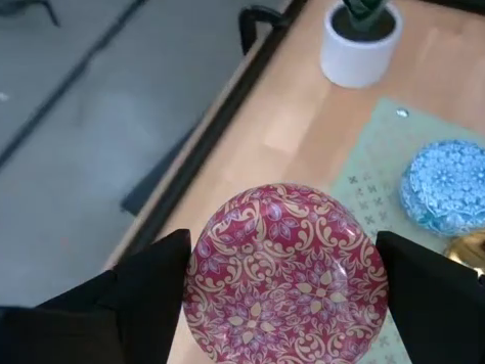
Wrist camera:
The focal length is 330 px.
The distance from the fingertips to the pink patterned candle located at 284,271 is 0.014 m.
